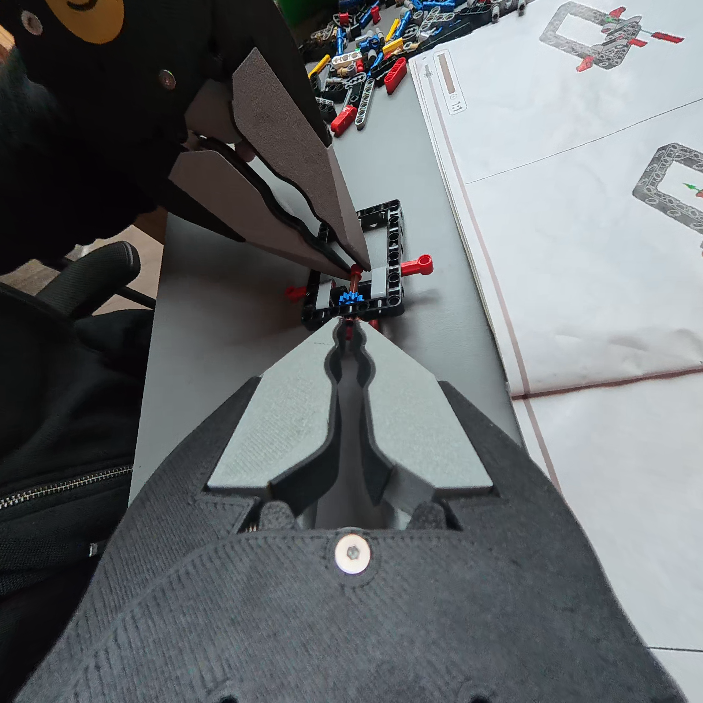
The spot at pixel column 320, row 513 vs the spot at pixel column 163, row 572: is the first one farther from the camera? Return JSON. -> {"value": true}
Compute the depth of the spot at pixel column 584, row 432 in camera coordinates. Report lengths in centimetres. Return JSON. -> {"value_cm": 11.9}
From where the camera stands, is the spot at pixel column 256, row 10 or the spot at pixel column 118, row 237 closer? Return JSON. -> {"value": "spot at pixel column 256, row 10"}
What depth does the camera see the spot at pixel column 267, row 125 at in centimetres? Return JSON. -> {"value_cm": 12.4}
